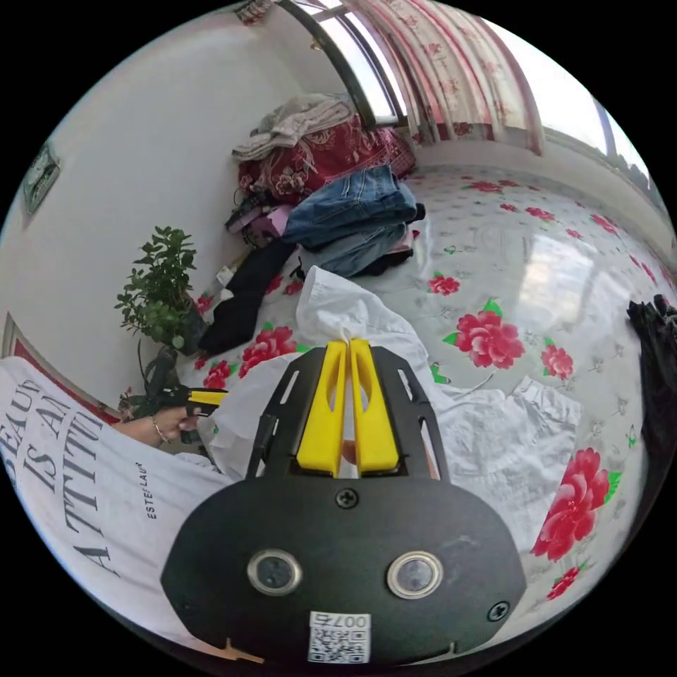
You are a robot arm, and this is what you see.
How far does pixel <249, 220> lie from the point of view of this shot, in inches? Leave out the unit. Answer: 43.3
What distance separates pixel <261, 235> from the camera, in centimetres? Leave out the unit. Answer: 116.9
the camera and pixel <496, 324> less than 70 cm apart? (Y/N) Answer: Y.
